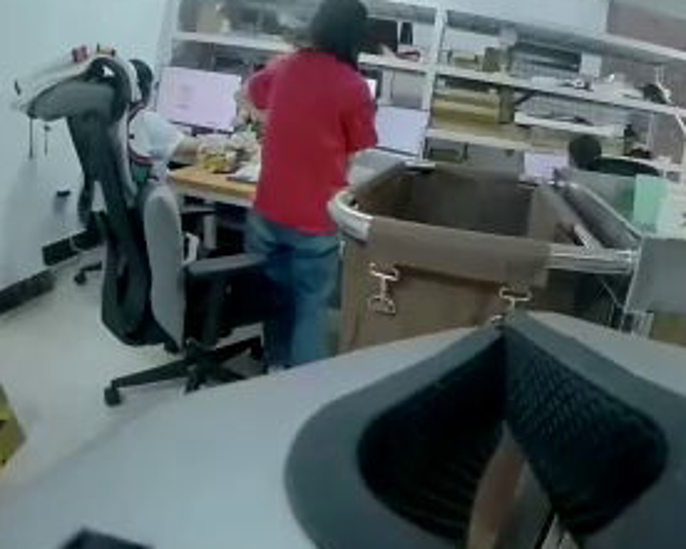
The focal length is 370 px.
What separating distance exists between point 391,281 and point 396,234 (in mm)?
60

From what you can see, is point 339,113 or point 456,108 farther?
point 456,108

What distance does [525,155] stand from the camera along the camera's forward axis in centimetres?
195.9

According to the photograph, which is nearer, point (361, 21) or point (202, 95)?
point (361, 21)

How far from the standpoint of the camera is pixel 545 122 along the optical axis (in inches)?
75.90

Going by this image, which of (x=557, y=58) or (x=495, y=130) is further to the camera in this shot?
(x=557, y=58)

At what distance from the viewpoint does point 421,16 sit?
2.147 m

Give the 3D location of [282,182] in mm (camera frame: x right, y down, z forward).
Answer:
(-206, -288, 1271)

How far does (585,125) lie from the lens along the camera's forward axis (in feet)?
6.109

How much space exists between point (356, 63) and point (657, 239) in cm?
118.3

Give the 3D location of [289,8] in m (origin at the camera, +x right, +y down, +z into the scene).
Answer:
(-0.619, -2.131, 2.777)

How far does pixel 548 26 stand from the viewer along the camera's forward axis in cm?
176.8

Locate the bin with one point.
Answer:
(443, 227)

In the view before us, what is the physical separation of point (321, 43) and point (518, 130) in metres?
1.505

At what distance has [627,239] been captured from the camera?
315 millimetres

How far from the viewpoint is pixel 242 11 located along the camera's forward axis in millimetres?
2561

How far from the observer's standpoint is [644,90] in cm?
184.1

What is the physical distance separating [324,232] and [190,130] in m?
1.513
